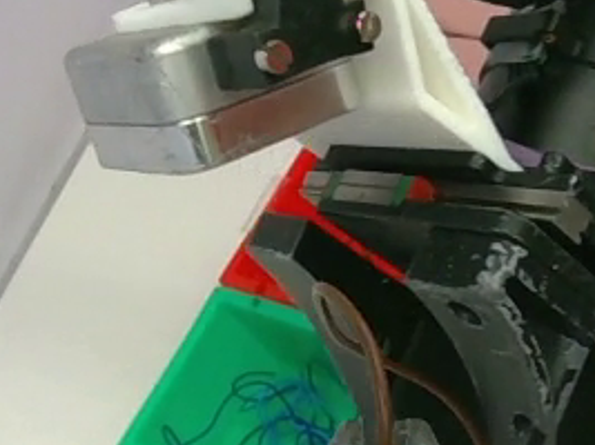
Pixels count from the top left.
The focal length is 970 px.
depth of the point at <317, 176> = 9 inches
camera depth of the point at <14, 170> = 34 inches
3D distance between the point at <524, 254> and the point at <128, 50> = 3 inches
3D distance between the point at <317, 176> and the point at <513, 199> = 2 inches
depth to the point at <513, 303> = 7 inches
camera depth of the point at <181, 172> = 7 inches
